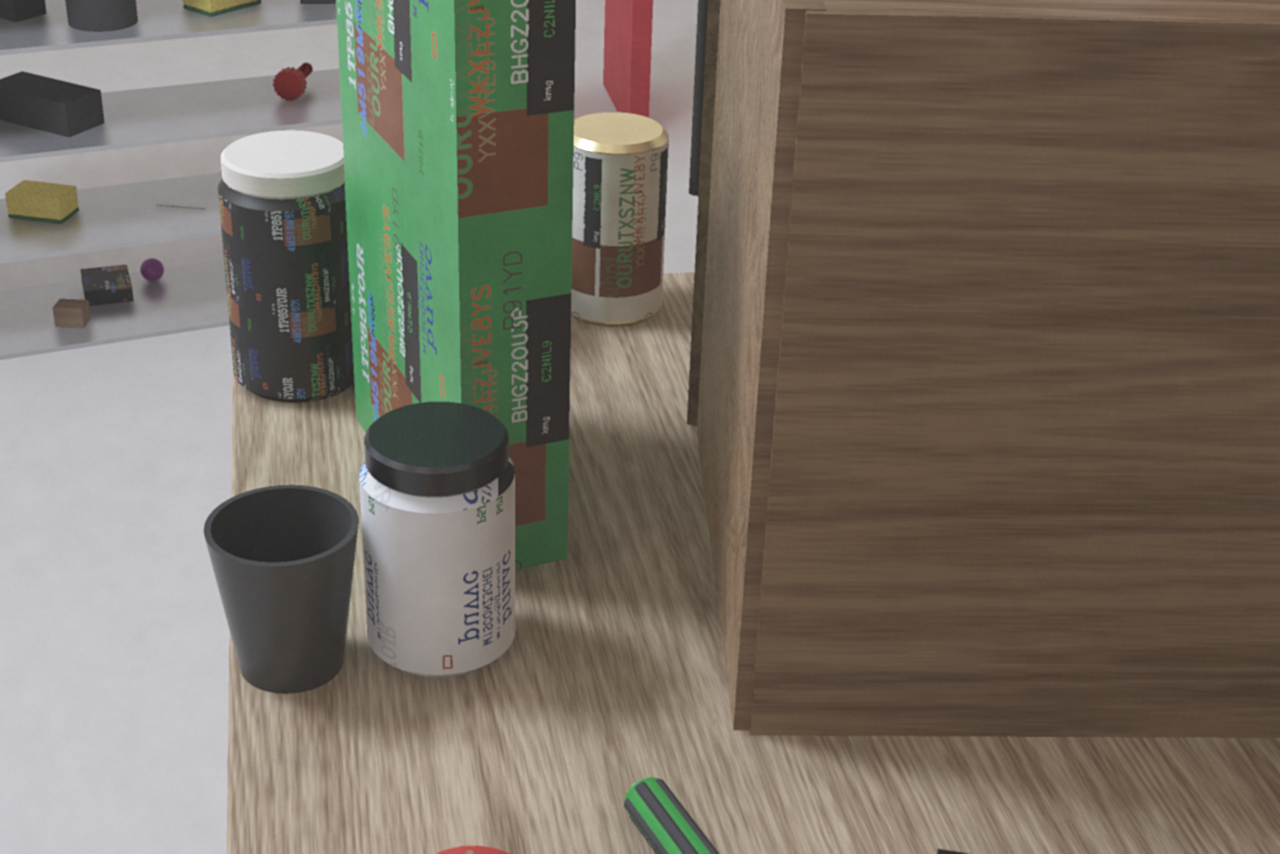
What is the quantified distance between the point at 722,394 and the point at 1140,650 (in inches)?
9.00

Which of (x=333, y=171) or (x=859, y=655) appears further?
(x=333, y=171)

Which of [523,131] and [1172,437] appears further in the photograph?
[523,131]

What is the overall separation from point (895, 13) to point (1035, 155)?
7.7 centimetres

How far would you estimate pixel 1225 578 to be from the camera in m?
0.772

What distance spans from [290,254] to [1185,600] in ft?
1.679

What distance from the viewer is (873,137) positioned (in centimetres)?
67.1

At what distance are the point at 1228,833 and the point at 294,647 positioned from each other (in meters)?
0.406

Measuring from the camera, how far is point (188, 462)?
2.433 metres

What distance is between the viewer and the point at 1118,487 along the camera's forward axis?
2.455 ft

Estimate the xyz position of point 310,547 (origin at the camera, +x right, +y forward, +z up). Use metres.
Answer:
(-0.152, 0.840, -0.056)

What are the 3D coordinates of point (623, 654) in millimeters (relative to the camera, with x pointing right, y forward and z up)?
(-8, 854, -107)

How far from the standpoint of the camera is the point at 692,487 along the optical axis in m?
0.989

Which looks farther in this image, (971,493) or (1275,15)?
(971,493)

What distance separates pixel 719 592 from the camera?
2.900 ft

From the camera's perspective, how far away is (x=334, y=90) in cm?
282.6

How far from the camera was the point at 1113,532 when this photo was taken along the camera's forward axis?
75.9 cm
